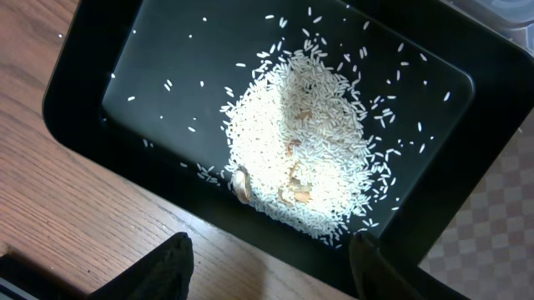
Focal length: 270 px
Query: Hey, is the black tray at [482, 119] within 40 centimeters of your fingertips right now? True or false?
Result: true
